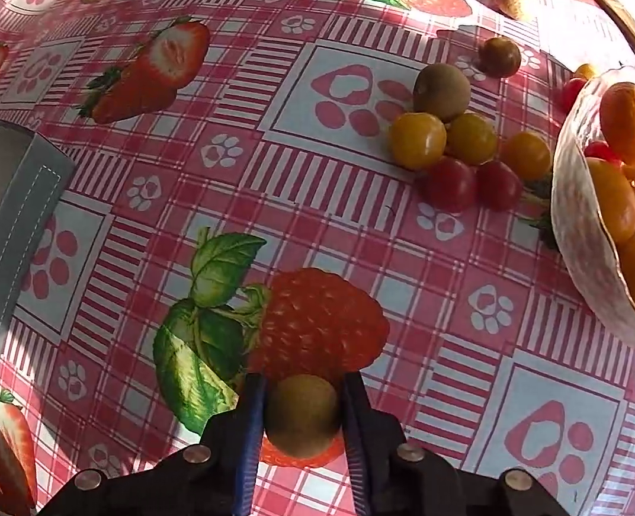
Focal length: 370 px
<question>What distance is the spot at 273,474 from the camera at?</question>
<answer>~4.7 inches.</answer>
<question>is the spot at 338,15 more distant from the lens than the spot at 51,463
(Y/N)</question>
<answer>Y.</answer>
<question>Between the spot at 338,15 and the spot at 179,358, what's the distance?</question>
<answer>~7.9 inches.</answer>
